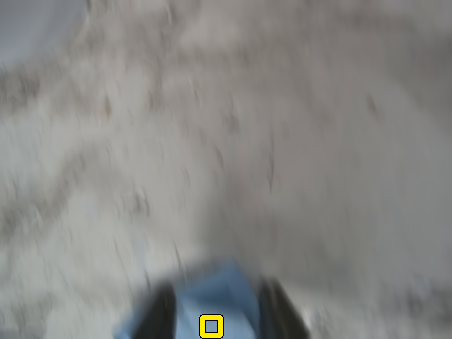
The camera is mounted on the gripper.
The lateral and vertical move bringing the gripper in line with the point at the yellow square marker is 0 mm to the left and 8 mm down.
